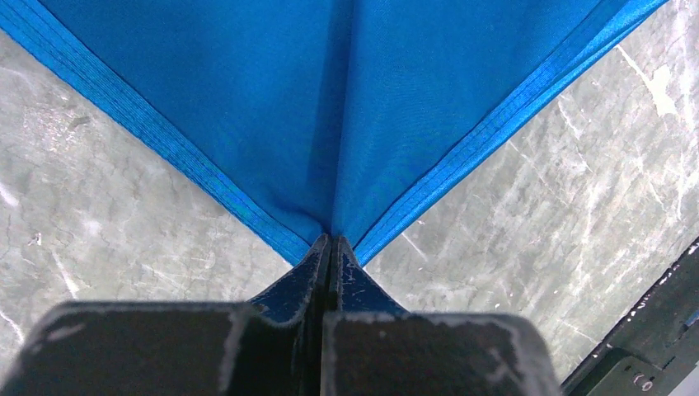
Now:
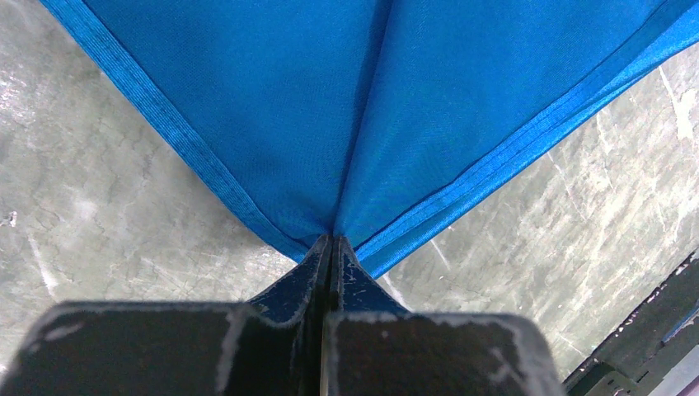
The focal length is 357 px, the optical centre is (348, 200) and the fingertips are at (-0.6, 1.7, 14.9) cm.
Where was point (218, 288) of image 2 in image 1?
[211, 287]
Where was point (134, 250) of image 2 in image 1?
[135, 258]
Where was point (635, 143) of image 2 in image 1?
[609, 125]
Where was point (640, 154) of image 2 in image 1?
[616, 135]
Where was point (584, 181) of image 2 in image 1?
[558, 167]
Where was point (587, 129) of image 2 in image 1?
[550, 116]
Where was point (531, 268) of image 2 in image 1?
[515, 256]
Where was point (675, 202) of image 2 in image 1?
[671, 180]
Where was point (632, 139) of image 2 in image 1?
[604, 121]
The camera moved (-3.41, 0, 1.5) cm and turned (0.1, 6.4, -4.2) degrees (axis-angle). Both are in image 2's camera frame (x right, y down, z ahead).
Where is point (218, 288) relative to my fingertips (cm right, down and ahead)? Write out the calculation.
Match in image 1: (211, 287)
Lens distortion: small
Corrected for the turn = (211, 287) rotated by (-0.1, -6.4, 4.2) degrees = (156, 280)
Parallax in x = 156 − 218 = -62 px
Pixels from centre = 156 − 348 = -192 px
Depth = (focal length × move right − pixels from centre × move ahead) / parallax = (357 × (-3.41) − (-192) × 1.5) / (-62) = (-1217.37 − (-288)) / (-62) = -929.37 / (-62) = 15.0 cm
Right of the camera = (x − centre x) × depth / focal length = (218 − 348) × 15.0 / 357 = -5.5 cm
Down from the camera = (y − centre y) × depth / focal length = (288 − 200) × 15.0 / 357 = 3.7 cm
Offset = (right, down, depth) − fingertips = (-5.5, 3.7, 15.0) − (-0.6, 1.7, 14.9) = (-4.9, 2.0, 0.1) cm
Is that point where the fingertips would close? maybe
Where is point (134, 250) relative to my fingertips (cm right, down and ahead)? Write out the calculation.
Match in image 1: (135, 258)
Lens distortion: small
Corrected for the turn = (135, 258) rotated by (-0.1, -6.4, 4.2) degrees = (73, 245)
Parallax in x = 73 − 134 = -61 px
Pixels from centre = 73 − 348 = -275 px
Depth = (focal length × move right − pixels from centre × move ahead) / parallax = (357 × (-3.41) − (-275) × 1.5) / (-61) = (-1217.37 − (-412.5)) / (-61) = -804.87 / (-61) = 13.2 cm
Right of the camera = (x − centre x) × depth / focal length = (134 − 348) × 13.2 / 357 = -7.9 cm
Down from the camera = (y − centre y) × depth / focal length = (250 − 200) × 13.2 / 357 = 1.8 cm
Offset = (right, down, depth) − fingertips = (-7.9, 1.8, 13.2) − (-0.6, 1.7, 14.9) = (-7.3, 0.1, -1.7) cm
Is that point where the fingertips would close? no
